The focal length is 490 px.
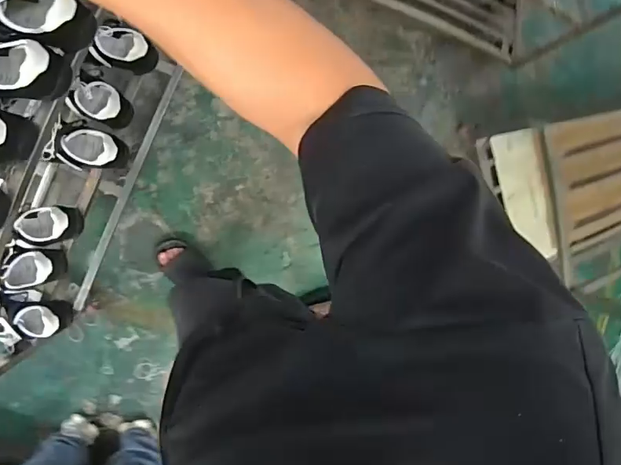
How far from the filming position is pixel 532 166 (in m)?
1.53

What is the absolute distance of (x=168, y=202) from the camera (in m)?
1.44

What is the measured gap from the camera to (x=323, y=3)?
1.47 meters

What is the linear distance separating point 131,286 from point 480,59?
1.37 m

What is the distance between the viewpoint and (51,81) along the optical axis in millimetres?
521

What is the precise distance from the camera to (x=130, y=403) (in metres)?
1.43

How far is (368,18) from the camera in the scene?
4.904 feet

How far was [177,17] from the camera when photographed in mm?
286

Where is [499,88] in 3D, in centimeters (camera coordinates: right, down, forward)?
(70.9, -49.9, 161.1)

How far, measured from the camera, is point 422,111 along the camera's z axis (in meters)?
1.56

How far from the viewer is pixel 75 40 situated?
52.3 cm

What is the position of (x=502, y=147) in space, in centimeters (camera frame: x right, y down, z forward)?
(64.5, -26.6, 149.6)

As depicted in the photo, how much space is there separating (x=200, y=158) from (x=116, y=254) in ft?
1.27

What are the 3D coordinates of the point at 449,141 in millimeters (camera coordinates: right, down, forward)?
(484, -298, 1592)
